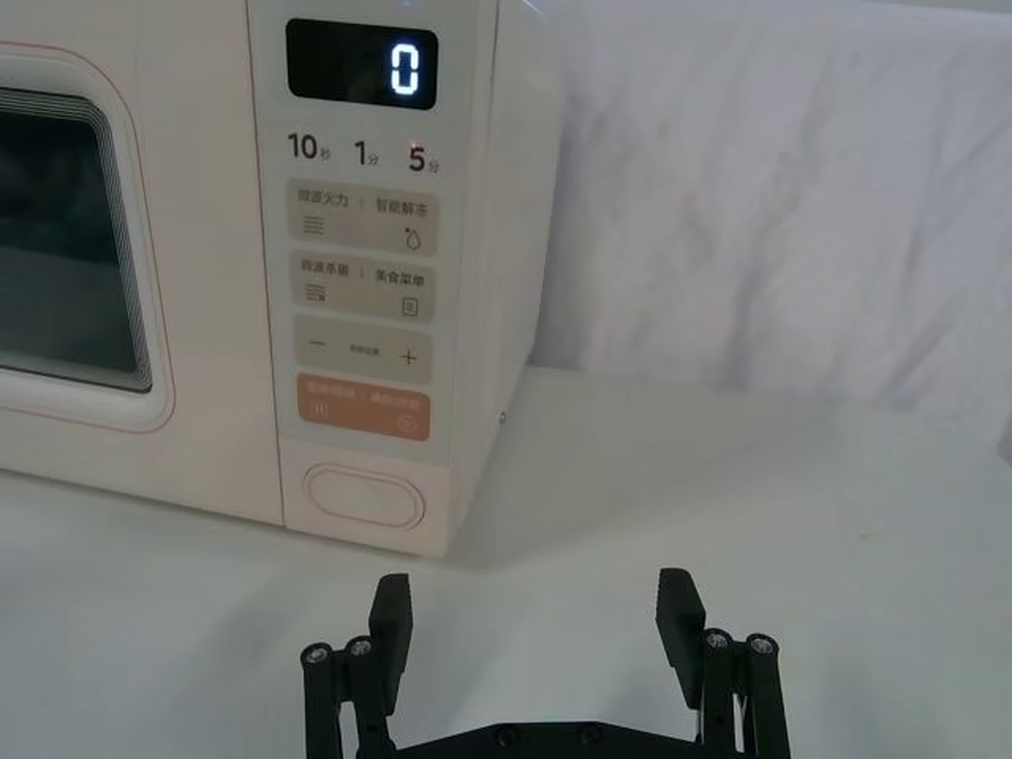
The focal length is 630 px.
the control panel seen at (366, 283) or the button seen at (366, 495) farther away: button
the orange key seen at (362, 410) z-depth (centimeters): 26
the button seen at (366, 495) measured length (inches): 2
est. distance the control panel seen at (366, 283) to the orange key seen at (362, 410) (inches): 2
